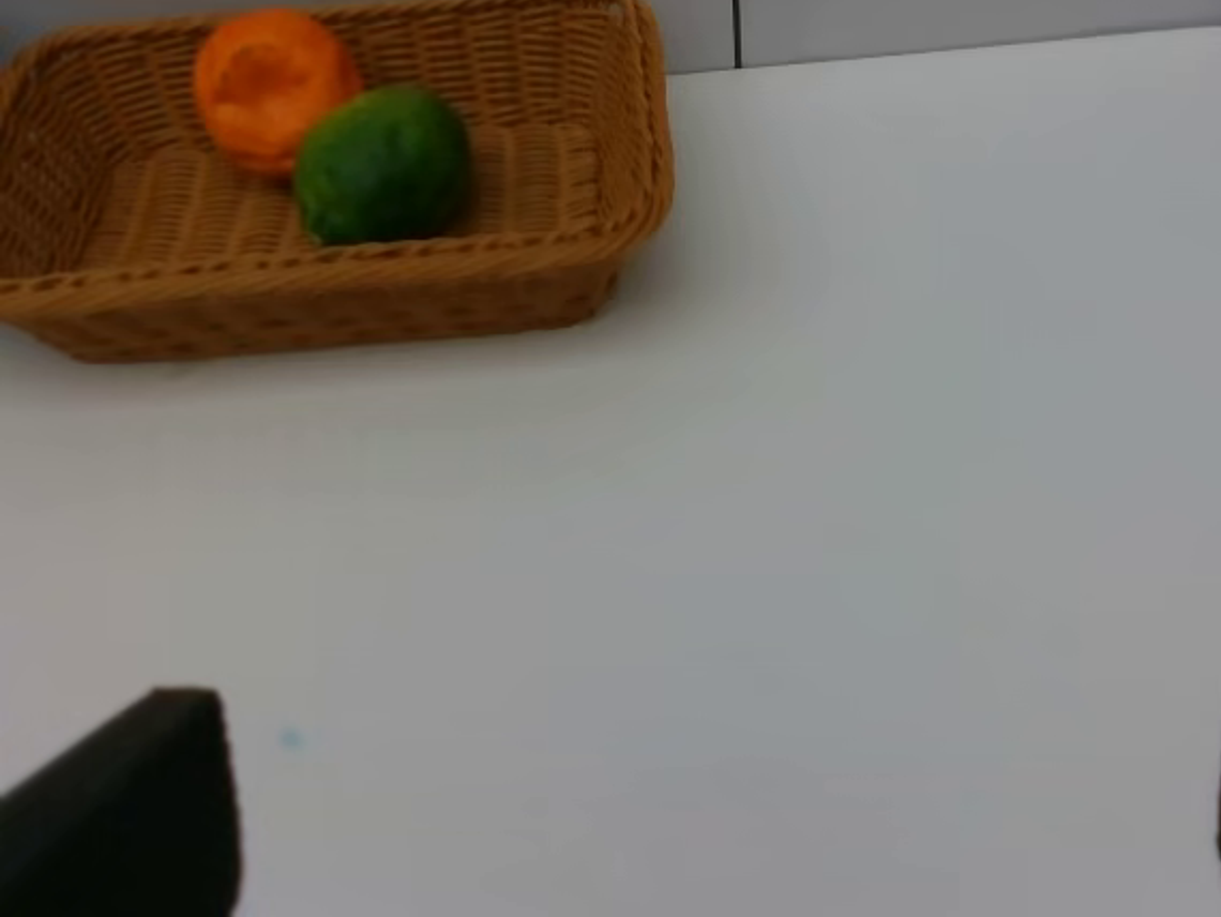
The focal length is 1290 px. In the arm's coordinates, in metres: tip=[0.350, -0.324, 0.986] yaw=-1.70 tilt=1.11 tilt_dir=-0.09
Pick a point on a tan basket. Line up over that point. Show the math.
Tan basket: pixel (129, 307)
Going straight down, the gripper lands: below the picture
Error right in the picture: about -0.226 m
Error up in the picture: about 0.292 m
Picture right, in the arm's axes = (cos(yaw), sin(yaw)) = (cos(-1.70), sin(-1.70)) = (-0.129, -0.992)
Picture up, in the arm's axes = (-sin(yaw), cos(yaw)) = (0.992, -0.129)
Move = error right * picture right + error up * picture up = -0.226 * (-0.129, -0.992) + 0.292 * (0.992, -0.129) = (0.319, 0.187) m
Target = tip + move = (0.350, -0.324) + (0.319, 0.187) = (0.669, -0.137) m
Distance to move = sqrt(0.319^2 + 0.187^2) = 0.370 m
Lined up before moving (within 0.02 m)? 0.370 >= 0.02, so no
